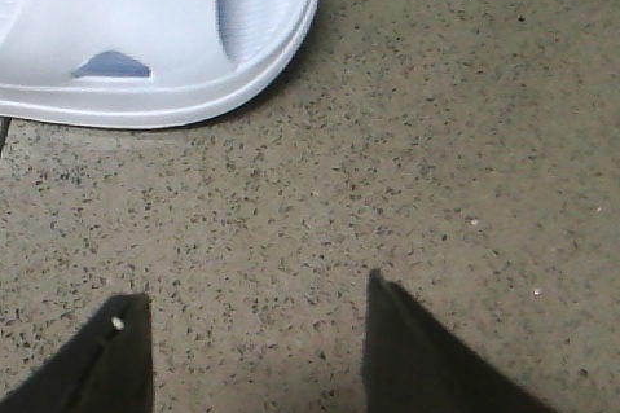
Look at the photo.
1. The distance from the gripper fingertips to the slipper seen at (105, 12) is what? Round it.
7 in
